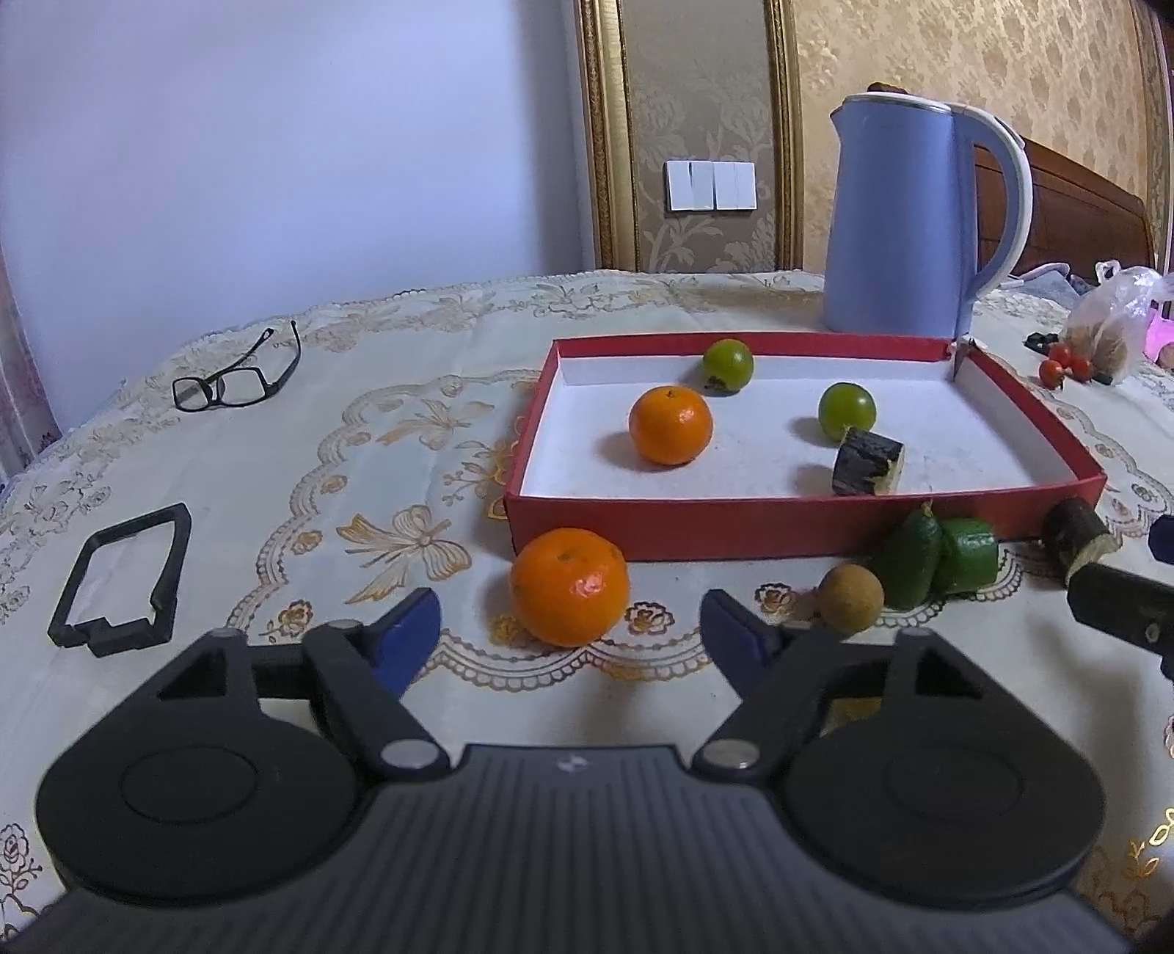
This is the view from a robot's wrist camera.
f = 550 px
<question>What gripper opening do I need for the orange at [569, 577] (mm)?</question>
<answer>Roughly 42 mm.</answer>
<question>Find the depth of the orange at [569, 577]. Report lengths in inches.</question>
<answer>Roughly 7.2 in.</answer>
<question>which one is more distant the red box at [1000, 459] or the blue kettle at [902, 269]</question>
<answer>The blue kettle.</answer>
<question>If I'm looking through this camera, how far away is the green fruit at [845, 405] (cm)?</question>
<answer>Roughly 27.9 cm.</answer>
